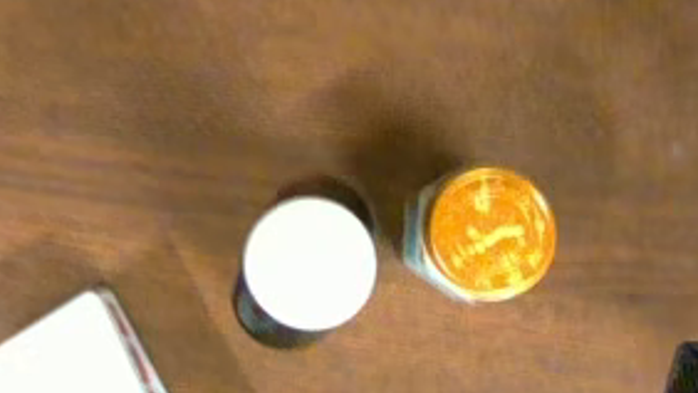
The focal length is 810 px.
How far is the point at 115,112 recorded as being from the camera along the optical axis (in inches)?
11.64

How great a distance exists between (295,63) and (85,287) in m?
0.11

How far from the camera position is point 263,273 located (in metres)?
0.19

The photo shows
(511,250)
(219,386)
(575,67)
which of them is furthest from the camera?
(575,67)

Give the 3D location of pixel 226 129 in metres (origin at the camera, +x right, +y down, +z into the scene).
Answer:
(-0.046, -0.025, 0.299)

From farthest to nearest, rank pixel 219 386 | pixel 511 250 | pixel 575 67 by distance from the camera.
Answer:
1. pixel 575 67
2. pixel 219 386
3. pixel 511 250

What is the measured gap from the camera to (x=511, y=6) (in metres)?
0.31

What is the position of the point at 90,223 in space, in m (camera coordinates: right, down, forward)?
(-0.095, 0.010, 0.291)

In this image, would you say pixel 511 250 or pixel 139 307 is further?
pixel 139 307

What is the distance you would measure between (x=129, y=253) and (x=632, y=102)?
197 millimetres

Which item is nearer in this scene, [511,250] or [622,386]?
[511,250]

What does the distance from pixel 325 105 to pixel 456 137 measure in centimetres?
5.1

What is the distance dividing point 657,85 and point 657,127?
1.6cm

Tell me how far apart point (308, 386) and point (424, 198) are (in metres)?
0.08

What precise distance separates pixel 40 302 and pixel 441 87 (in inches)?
6.61

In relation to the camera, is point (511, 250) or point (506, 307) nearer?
point (511, 250)

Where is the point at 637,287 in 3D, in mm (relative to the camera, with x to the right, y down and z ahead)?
(104, 32, 306)

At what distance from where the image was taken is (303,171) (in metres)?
0.30

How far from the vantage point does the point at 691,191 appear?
0.31 meters

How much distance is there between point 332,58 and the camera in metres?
0.30

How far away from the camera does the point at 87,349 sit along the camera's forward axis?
0.26m

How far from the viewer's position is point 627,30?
1.035ft

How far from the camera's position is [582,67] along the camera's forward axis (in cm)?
31.2
